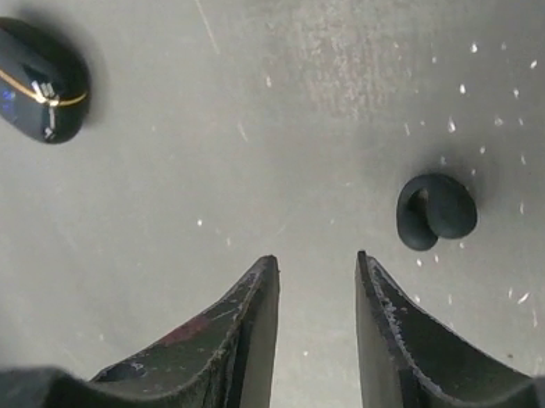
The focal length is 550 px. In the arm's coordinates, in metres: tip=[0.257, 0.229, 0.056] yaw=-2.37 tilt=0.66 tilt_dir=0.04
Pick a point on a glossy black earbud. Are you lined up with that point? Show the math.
Glossy black earbud: at (434, 208)
Spot straight below the gripper: (383, 206)
Gap right in the picture ≈ 0.020 m
Gap up in the picture ≈ 0.009 m
Picture right, in the arm's axes = (cos(yaw), sin(yaw)) = (cos(-2.37), sin(-2.37)) = (-0.717, -0.697)
Picture up, in the arm's axes = (-sin(yaw), cos(yaw)) = (0.697, -0.717)
Move = gap right × picture right + gap up × picture up = 0.020 × (-0.717, -0.697) + 0.009 × (0.697, -0.717) = (-0.008, -0.020) m
Goal = tip + move = (0.257, 0.229) + (-0.008, -0.020) = (0.249, 0.209) m
Distance to move = √((-0.008)² + (-0.020)²) = 0.022 m
Lined up (within 0.02 m)? 0.022 ≥ 0.02, so no
